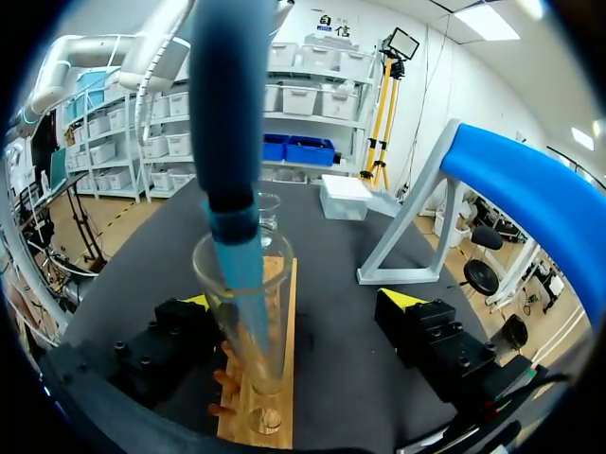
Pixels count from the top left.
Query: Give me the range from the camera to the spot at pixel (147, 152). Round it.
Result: About 154 centimetres from the camera.
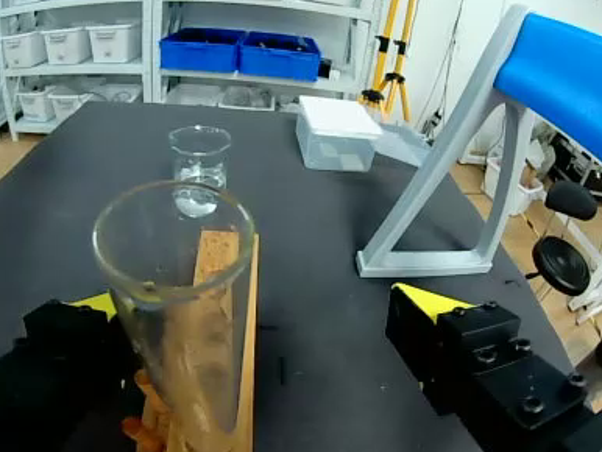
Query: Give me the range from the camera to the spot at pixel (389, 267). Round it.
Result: About 32 centimetres from the camera.
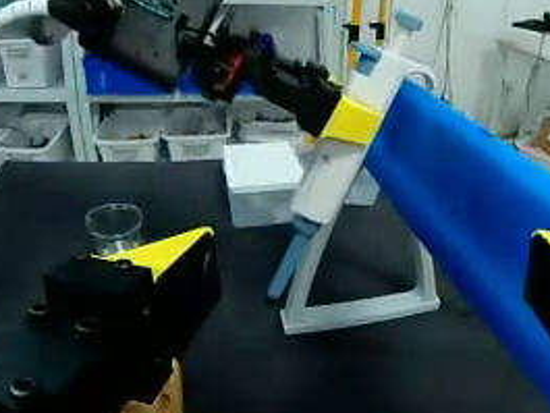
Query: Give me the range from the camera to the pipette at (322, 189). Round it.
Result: About 28 centimetres from the camera.
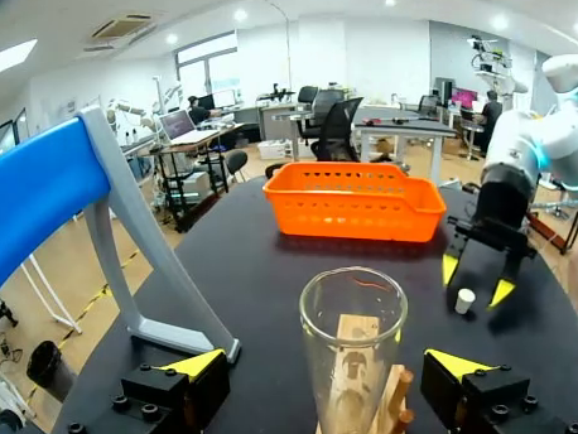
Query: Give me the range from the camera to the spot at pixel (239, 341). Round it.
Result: About 28 centimetres from the camera.
